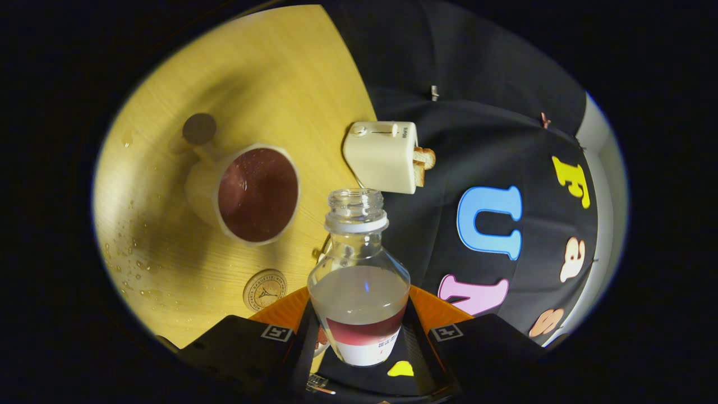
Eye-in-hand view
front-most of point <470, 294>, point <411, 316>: Point <411, 316>
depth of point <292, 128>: 26.5 centimeters
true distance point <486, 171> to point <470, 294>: 55.7 centimeters
